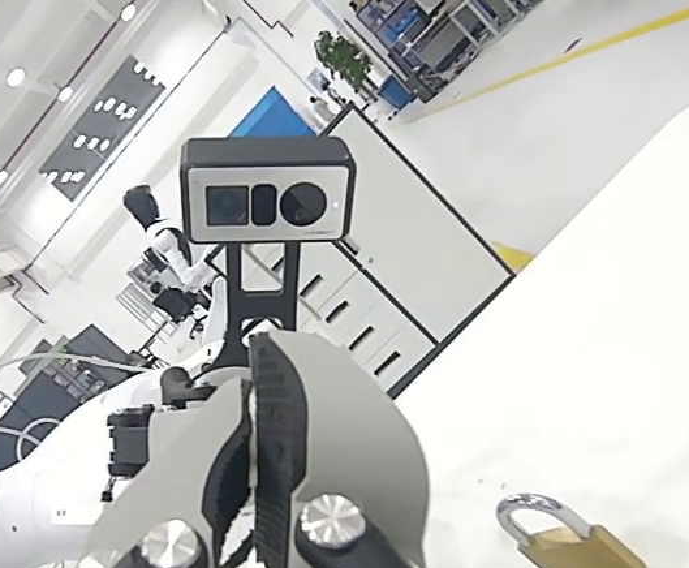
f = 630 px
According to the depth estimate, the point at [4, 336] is 6.4 metres from the camera.
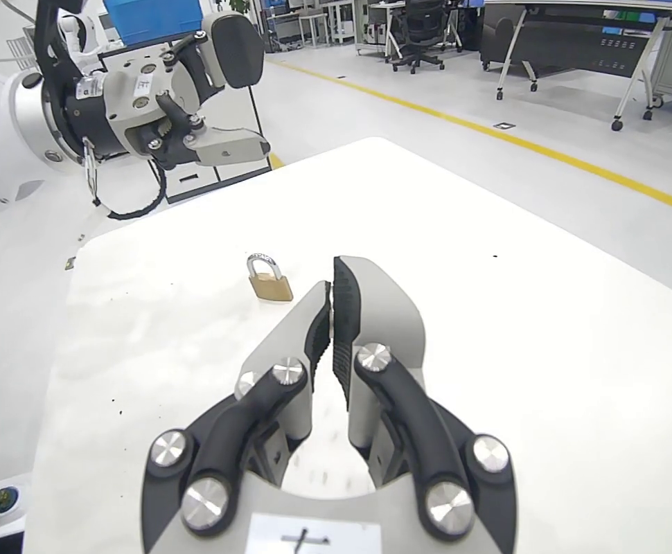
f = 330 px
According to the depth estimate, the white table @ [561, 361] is 0.3 metres from the camera.
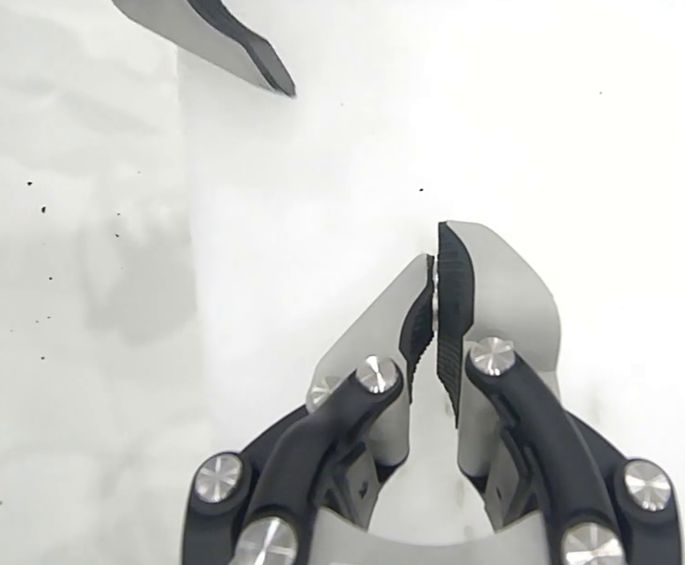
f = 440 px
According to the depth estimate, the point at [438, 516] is 0.2 metres from the camera.
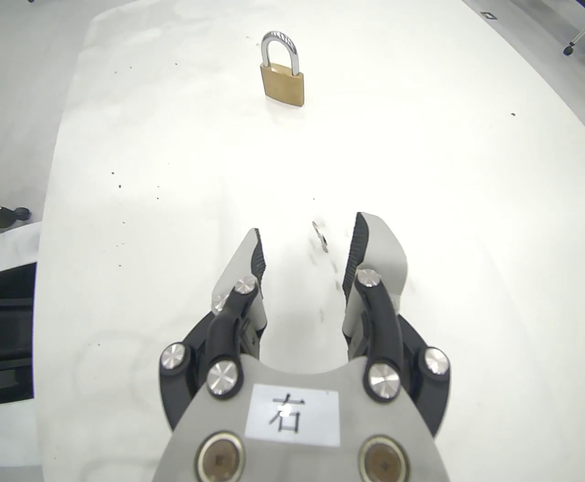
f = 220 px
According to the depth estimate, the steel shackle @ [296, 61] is 0.2 metres from the camera.
